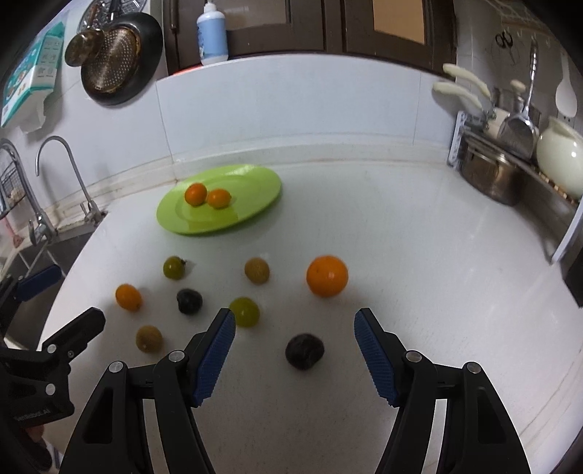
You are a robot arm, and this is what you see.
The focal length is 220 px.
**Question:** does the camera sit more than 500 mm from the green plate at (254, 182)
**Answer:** Nope

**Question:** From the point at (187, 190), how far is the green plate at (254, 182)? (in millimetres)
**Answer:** 122 mm

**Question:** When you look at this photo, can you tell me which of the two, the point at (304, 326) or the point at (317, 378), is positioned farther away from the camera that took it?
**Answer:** The point at (304, 326)

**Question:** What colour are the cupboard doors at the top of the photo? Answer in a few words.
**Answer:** Dark brown

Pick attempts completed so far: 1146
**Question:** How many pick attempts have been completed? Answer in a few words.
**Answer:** 1146 pick attempts

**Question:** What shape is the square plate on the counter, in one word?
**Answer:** Round

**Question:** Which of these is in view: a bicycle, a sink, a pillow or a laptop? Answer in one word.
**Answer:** Sink

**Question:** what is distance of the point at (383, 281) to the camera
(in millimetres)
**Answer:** 230 mm

